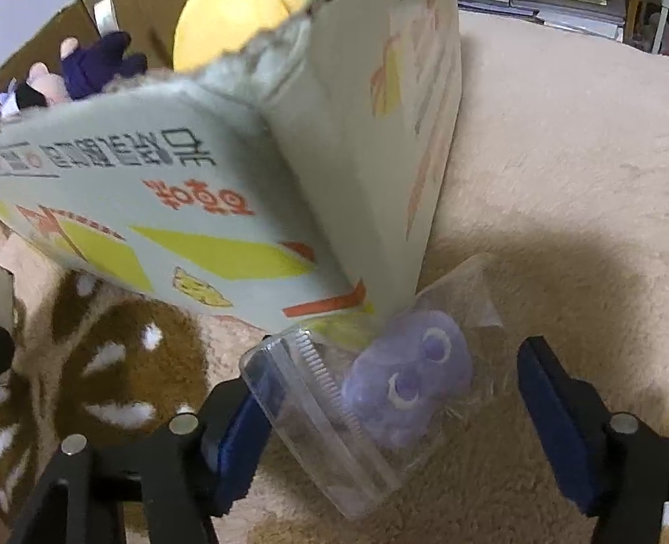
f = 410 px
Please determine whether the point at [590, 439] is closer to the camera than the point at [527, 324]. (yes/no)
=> yes
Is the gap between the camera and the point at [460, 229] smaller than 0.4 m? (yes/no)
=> yes
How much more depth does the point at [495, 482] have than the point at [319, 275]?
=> about 0.023 m
